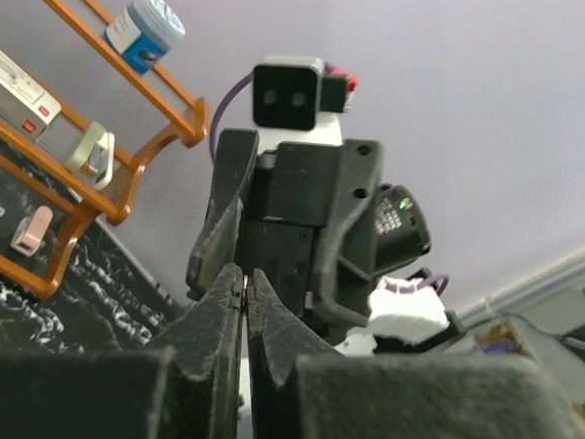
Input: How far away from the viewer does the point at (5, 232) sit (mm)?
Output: It's roughly 546 mm from the lens.
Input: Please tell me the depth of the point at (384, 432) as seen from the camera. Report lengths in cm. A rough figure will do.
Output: 3 cm, roughly.
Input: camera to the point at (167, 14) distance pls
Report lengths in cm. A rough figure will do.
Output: It's 49 cm away.
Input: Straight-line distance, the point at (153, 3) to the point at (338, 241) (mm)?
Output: They're about 410 mm apart.
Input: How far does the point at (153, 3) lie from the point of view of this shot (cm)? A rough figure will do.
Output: That's 47 cm.
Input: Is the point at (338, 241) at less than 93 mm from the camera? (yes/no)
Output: no
